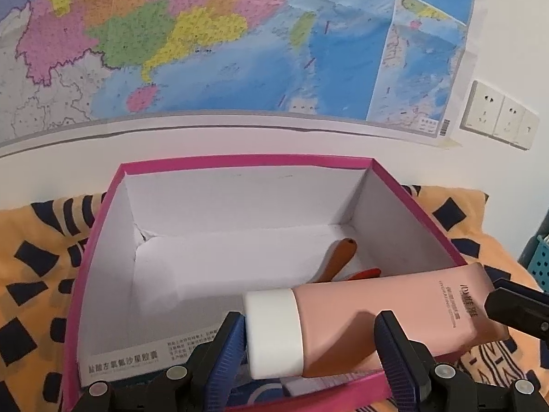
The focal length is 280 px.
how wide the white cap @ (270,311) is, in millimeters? around 22 mm
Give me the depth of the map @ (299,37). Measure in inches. around 9.8 in
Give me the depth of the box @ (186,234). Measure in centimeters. around 32.0 cm
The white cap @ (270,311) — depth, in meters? around 0.117 m
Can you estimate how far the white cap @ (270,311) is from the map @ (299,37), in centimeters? around 28.6 cm
